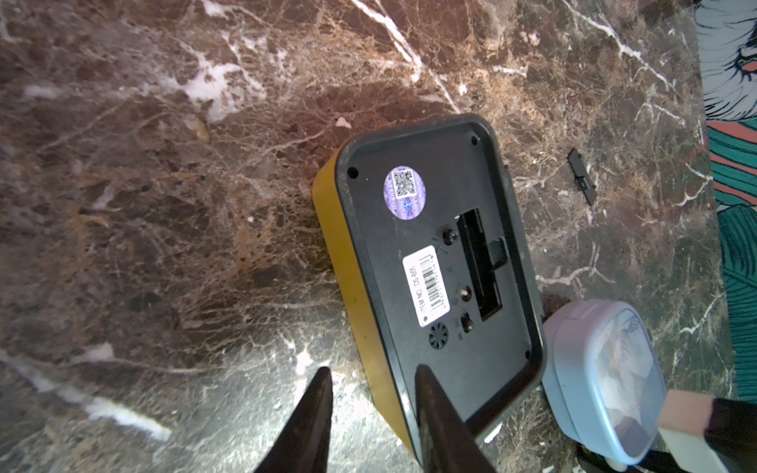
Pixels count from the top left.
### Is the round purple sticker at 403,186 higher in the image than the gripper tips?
Yes.

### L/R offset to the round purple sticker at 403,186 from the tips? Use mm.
Right: 15 mm.

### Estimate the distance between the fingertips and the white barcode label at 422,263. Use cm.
5.2 cm.

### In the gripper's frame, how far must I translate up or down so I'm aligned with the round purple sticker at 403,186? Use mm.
Up: 49 mm.

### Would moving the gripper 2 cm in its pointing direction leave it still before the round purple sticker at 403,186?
Yes.

